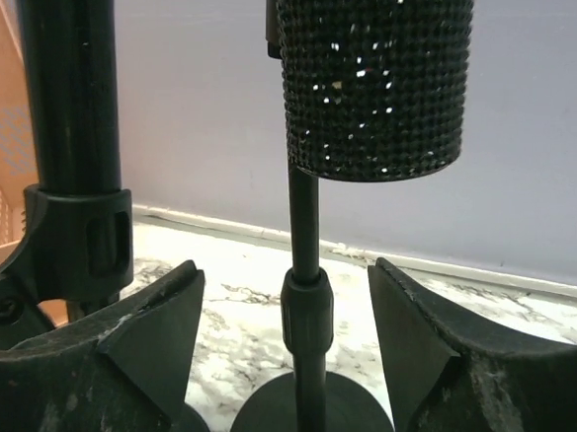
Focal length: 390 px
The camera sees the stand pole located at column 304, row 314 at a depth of 16.7 cm.
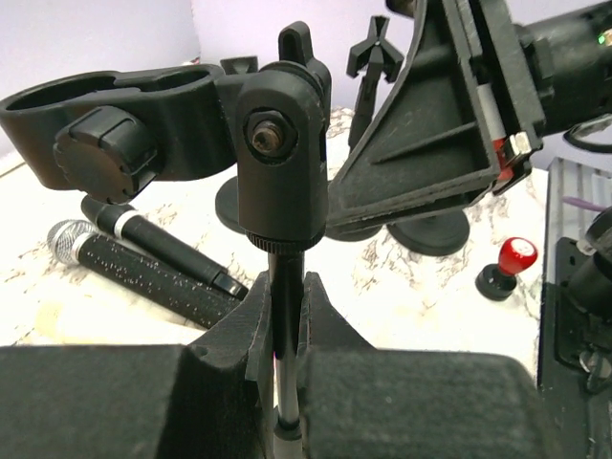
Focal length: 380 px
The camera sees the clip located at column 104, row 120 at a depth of 7.1 cm.
